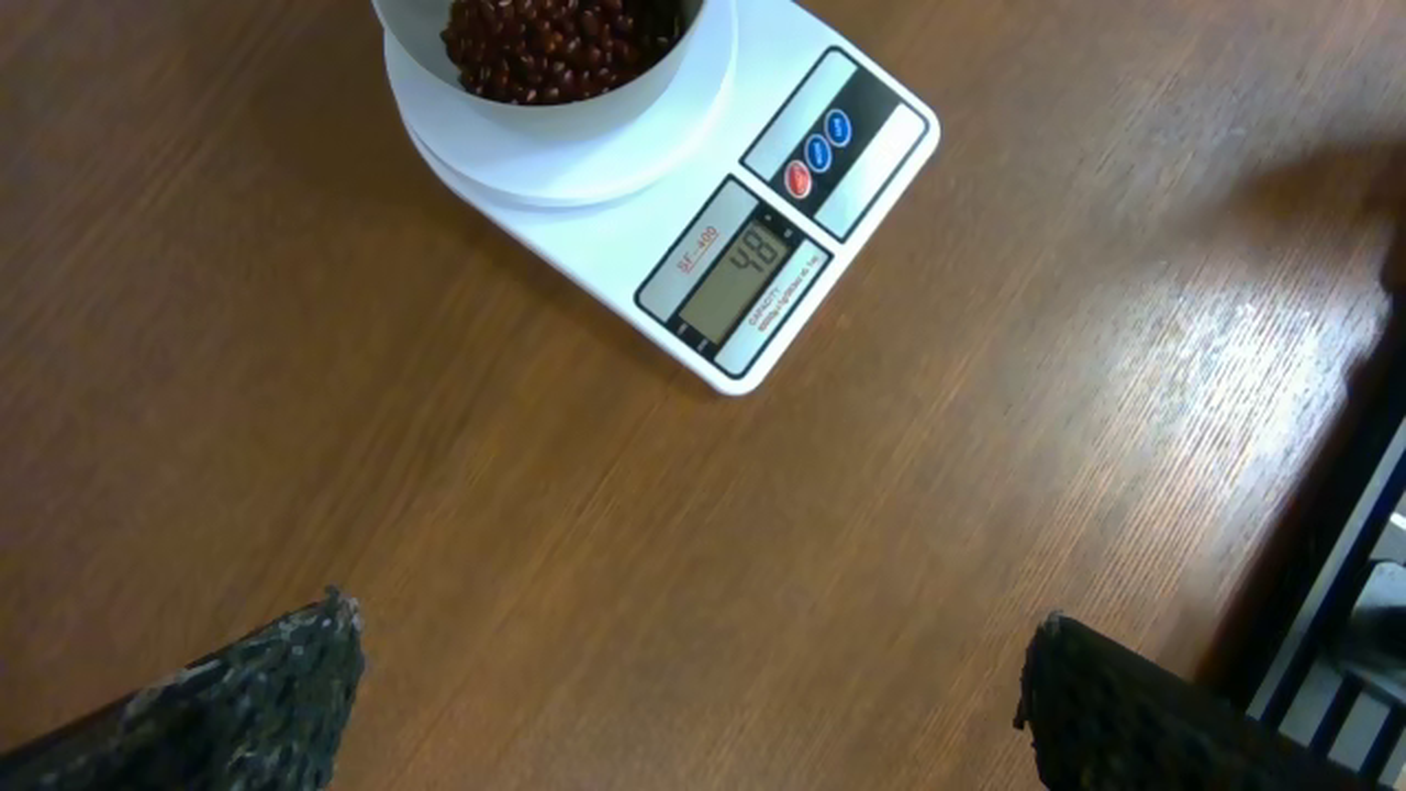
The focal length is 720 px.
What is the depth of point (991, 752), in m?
0.29
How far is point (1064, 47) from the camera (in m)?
0.33
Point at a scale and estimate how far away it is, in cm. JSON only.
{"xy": [699, 201], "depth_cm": 29.5}
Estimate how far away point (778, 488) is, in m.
0.30
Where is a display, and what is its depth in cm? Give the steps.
Pixel: (743, 271)
Opposite edges: (699, 329), (772, 233)
Size in the image = √((772 − 699)² + (329 − 233)²) = 121 px
Physical size ≈ 5.1 cm
Distance = focal length × physical size / size in the image = 720 × 5.1 / 121 = 30.3 cm
